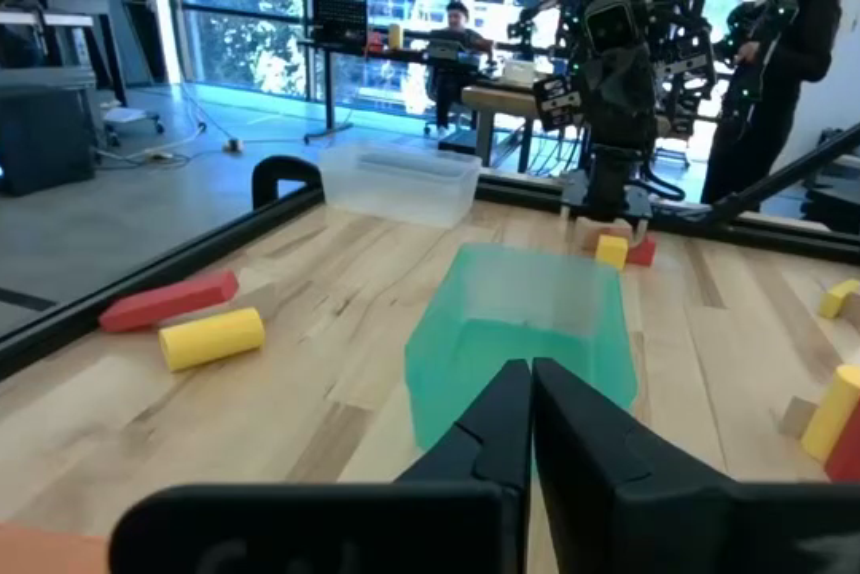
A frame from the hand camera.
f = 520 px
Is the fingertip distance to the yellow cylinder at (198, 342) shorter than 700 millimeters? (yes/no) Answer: yes
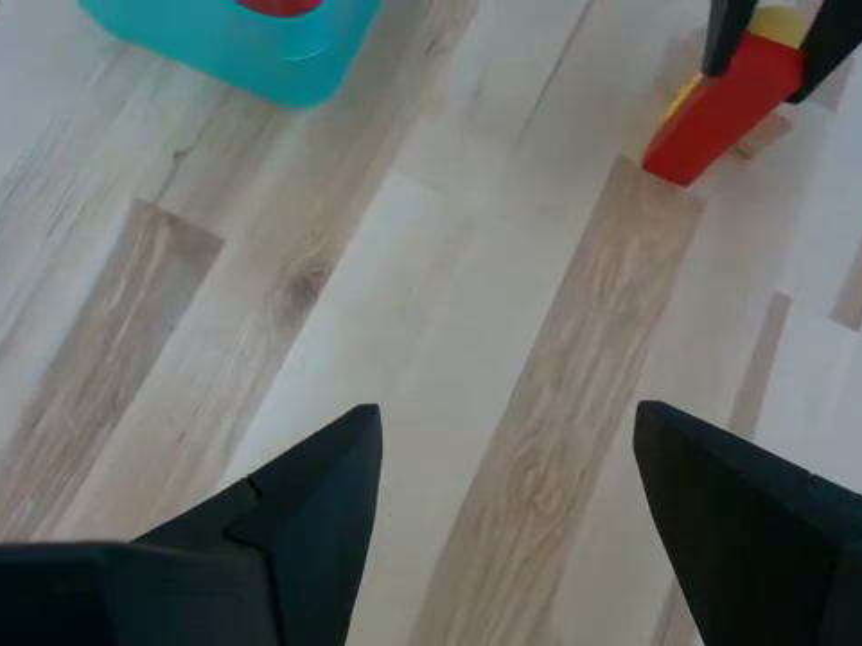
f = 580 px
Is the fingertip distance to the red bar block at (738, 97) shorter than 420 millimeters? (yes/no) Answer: yes
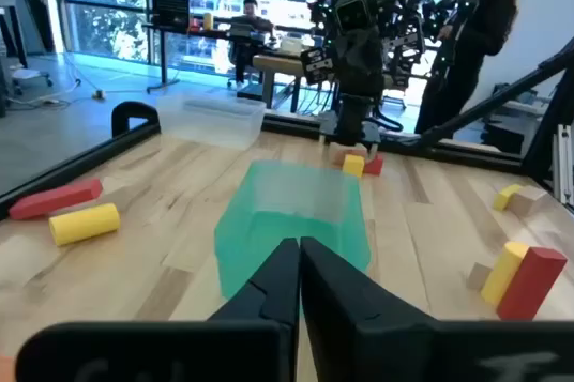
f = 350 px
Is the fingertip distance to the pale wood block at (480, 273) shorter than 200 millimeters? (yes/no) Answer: no
